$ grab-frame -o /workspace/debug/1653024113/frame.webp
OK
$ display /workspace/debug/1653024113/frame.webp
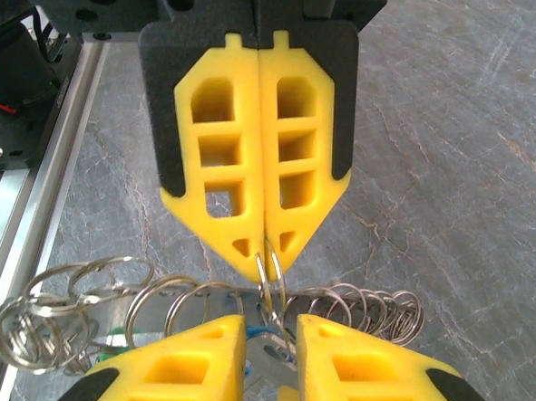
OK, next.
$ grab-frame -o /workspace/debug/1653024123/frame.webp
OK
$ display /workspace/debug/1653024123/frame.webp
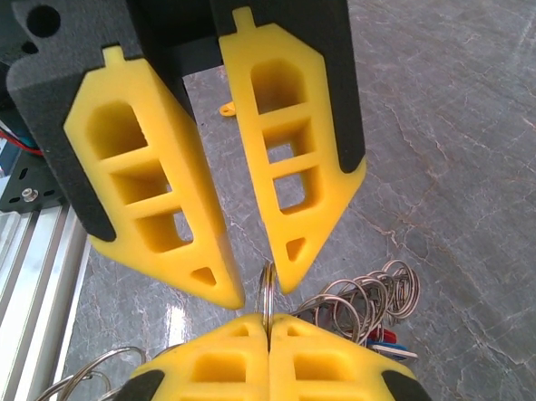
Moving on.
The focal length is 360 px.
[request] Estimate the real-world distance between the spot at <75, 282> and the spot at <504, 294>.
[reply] 31.0 cm
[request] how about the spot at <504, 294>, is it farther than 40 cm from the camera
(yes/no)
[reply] no
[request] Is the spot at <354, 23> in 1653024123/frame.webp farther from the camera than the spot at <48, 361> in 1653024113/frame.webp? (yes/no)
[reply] yes
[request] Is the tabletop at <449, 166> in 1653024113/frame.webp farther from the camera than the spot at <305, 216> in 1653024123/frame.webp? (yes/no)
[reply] yes
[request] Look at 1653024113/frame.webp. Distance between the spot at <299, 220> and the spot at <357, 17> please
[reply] 7.4 cm
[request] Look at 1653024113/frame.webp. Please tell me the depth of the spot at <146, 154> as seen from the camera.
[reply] 31.7 cm
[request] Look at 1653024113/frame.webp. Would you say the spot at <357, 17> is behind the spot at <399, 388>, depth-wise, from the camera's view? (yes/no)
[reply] yes
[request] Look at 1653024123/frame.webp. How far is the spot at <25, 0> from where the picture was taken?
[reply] 6.7 cm
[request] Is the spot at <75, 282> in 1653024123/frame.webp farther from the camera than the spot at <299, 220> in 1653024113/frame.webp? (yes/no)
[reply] yes
